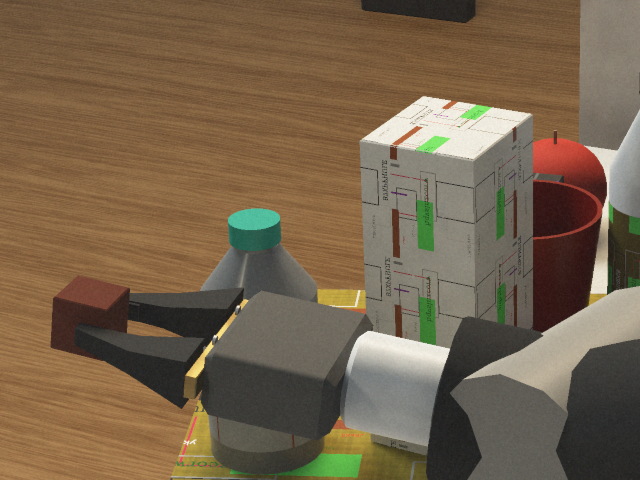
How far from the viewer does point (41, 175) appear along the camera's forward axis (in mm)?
3844

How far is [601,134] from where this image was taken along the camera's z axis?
1.685m

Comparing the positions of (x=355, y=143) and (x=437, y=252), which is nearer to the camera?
(x=437, y=252)

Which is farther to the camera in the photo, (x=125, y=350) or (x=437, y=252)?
(x=437, y=252)

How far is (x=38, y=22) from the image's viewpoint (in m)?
4.666

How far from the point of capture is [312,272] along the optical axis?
11.197 feet

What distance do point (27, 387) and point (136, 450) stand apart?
26.8 cm

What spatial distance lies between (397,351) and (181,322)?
0.116m

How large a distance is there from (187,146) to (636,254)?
9.054 feet

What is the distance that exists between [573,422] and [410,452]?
1.210ft

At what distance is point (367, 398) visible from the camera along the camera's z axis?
93.3 cm

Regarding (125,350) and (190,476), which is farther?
(190,476)

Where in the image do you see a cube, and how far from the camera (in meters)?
(87, 310), 0.967 meters

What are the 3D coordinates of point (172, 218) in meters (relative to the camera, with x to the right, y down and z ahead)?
(-0.261, -0.038, 3.638)

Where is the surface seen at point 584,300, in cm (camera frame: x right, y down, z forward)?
(16.2, 3.7, 125.9)

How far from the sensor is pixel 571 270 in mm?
1235

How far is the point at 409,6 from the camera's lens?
15.024 feet

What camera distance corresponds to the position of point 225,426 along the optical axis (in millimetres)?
1198
